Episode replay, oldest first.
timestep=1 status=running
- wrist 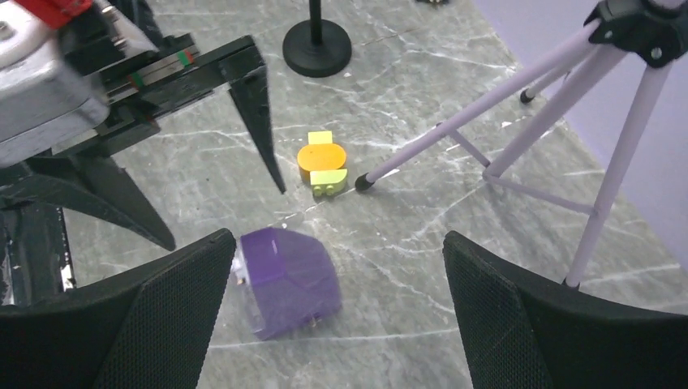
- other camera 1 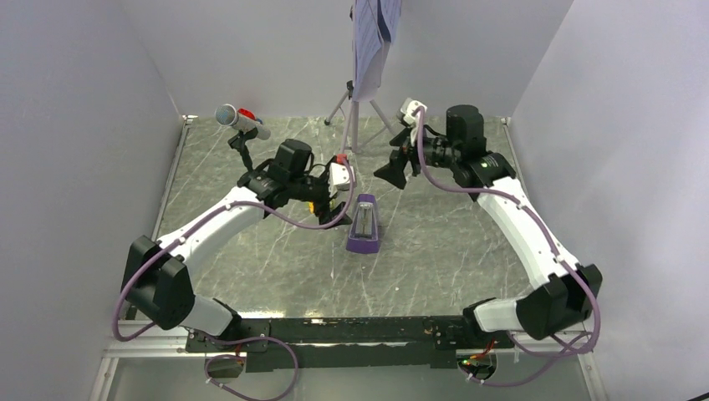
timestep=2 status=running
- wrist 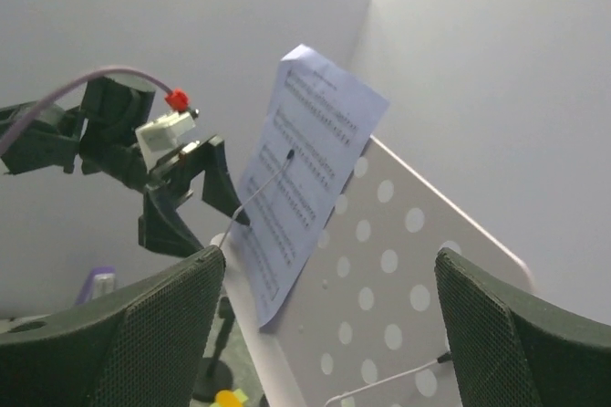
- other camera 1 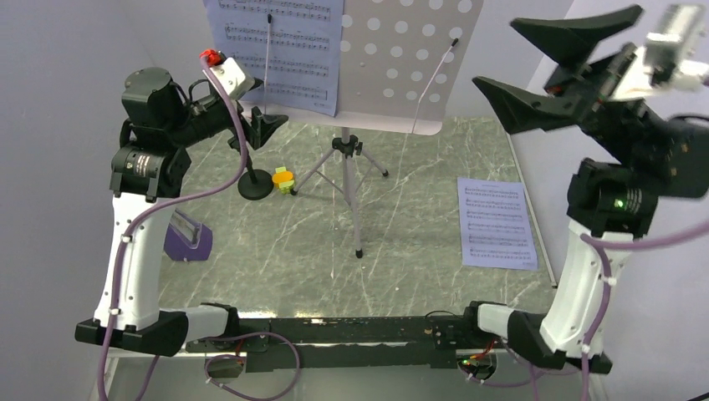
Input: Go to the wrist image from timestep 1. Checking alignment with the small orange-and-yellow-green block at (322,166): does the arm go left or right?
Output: left
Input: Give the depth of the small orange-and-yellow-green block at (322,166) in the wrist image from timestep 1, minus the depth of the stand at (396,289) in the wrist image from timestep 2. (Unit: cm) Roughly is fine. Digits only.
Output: 13
